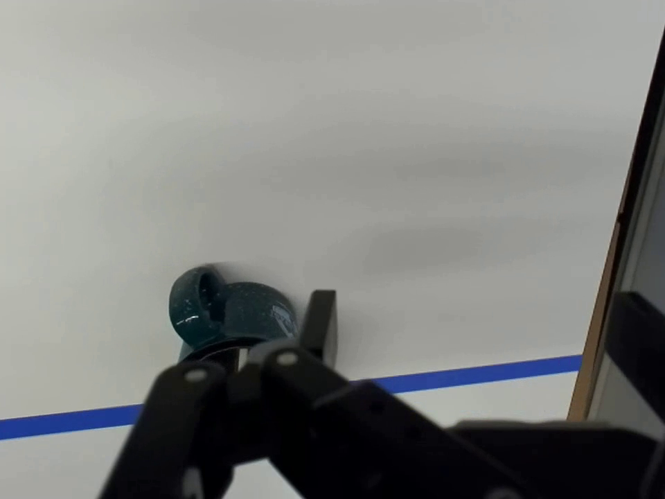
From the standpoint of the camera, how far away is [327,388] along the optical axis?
102 mm

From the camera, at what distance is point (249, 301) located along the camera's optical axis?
1.386 ft

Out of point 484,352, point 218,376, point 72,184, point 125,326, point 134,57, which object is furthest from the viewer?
point 484,352

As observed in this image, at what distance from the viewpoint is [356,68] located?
386mm

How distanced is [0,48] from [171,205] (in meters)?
0.147

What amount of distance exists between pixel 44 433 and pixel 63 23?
1.190 feet

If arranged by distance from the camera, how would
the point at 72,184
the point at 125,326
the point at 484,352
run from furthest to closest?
1. the point at 484,352
2. the point at 125,326
3. the point at 72,184

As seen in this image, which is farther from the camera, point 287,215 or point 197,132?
point 287,215

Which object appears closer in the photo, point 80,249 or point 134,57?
point 134,57

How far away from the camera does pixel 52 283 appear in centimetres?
43.3

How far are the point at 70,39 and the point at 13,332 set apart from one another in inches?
9.63

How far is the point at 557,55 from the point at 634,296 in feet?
1.060

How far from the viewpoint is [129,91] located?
1.232 feet

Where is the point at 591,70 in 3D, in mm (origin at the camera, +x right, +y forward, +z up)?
(215, 408, 149)

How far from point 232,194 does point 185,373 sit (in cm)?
32.1

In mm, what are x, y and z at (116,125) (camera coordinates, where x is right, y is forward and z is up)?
(-156, 385, 90)

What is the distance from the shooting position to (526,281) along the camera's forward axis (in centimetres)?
49.3

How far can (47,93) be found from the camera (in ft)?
1.218

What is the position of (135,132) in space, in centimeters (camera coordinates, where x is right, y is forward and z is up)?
(-14.4, 38.9, 8.6)

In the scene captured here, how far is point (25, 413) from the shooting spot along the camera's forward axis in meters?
0.484

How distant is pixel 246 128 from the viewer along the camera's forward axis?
0.396 meters

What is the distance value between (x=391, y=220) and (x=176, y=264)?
0.185 metres

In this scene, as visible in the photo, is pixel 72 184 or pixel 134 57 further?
pixel 72 184
